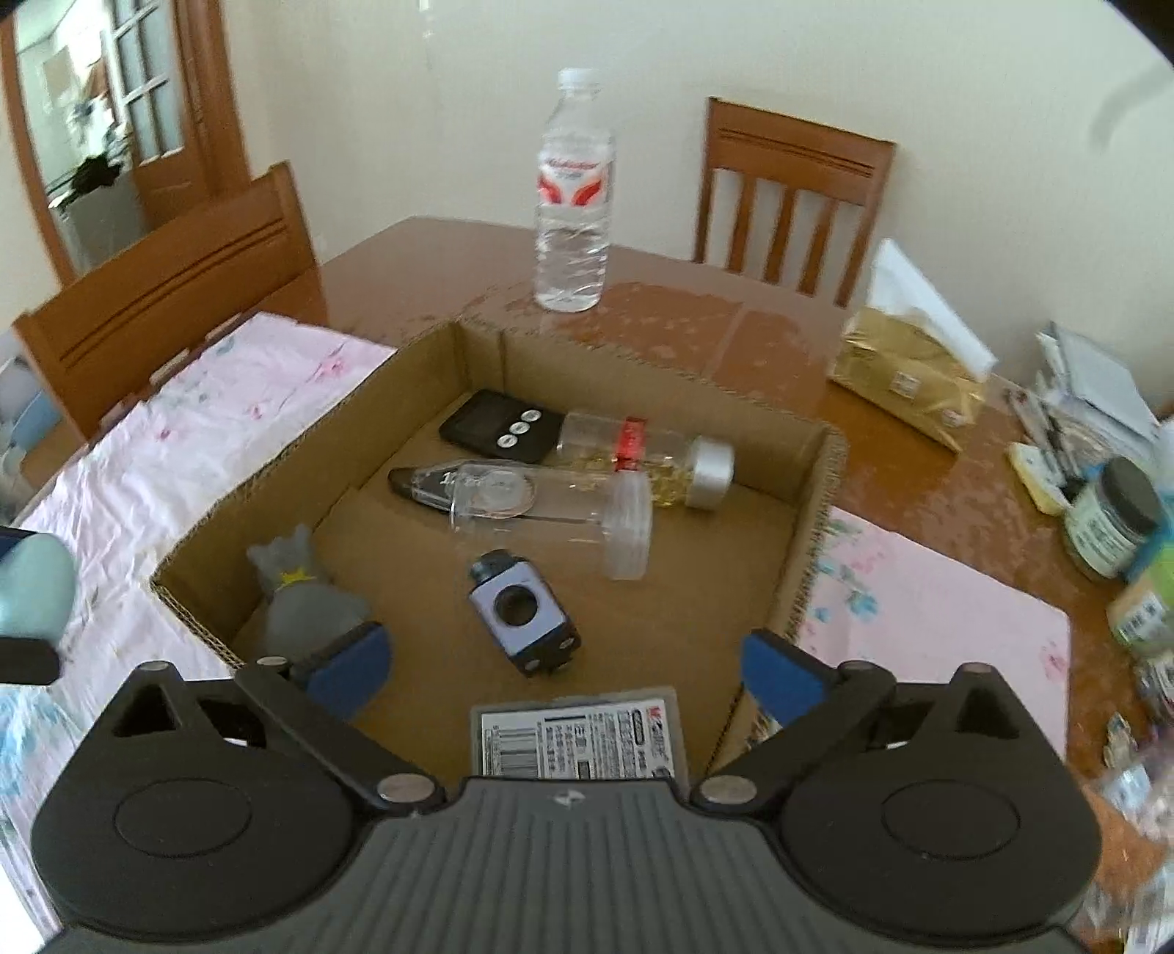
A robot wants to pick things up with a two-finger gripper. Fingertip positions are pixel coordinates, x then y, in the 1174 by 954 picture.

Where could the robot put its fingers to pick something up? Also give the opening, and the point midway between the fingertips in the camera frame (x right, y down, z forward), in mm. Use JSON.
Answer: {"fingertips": [[467, 663], [560, 593]], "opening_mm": 50, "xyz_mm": [-22, 51, 220]}

